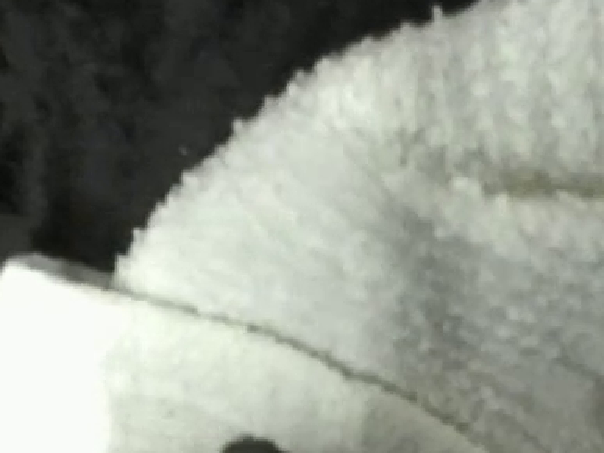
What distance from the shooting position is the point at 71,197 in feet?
0.554

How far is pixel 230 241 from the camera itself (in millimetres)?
142

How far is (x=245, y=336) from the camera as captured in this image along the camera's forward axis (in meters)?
0.141

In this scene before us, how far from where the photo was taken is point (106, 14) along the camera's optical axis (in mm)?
158

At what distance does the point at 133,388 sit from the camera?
0.483 feet

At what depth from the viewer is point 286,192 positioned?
5.50 inches

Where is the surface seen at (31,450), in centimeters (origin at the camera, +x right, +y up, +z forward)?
(-3.7, -3.1, 15.9)

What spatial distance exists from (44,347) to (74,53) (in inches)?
1.59

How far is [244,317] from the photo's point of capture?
14.3cm

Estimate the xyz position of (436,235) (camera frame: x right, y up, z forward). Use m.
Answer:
(0.016, -0.001, 0.134)

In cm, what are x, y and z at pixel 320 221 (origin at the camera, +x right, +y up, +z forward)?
(0.2, 0.1, 13.8)

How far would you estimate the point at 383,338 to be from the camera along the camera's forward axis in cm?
13.7

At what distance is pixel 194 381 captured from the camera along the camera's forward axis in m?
0.144

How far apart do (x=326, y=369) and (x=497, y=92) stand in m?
0.038
